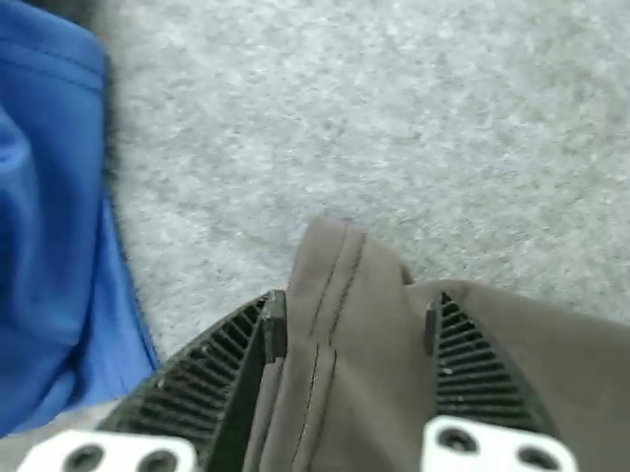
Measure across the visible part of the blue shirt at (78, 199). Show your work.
True size ≈ 13.1 cm
Endpoints: (78, 27), (78, 406)
Size in pixels = 406 - 27 = 379 px
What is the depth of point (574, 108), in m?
0.158
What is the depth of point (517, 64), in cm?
15.6
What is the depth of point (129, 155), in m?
0.159
